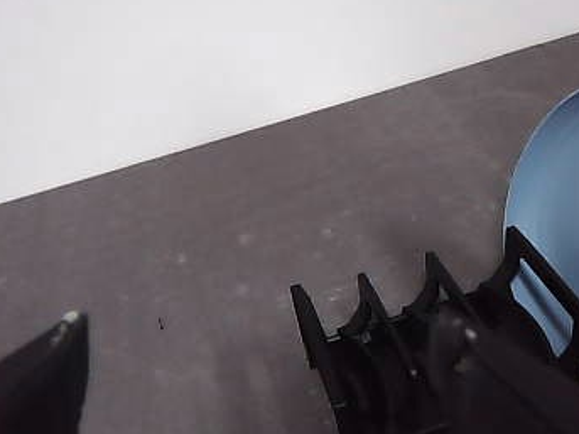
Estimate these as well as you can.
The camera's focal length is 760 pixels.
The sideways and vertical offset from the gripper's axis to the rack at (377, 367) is 0.082 m right and 0.247 m down.
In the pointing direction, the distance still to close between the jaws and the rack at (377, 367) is 0.356 m.
